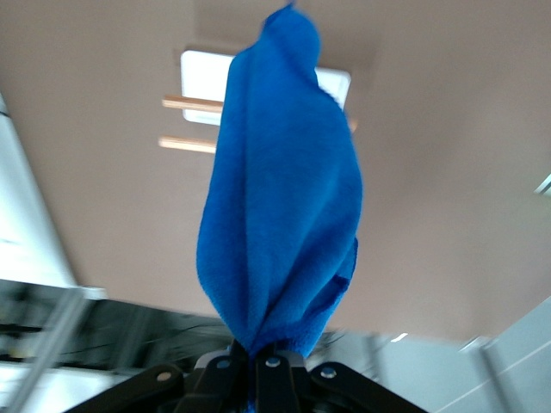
Not the length, the width: how wide is the blue cloth?
Options: 4cm | 7cm
Answer: 7cm
What's the camera depth reading for the blue cloth?
Options: 14cm | 4cm | 7cm
Answer: 14cm
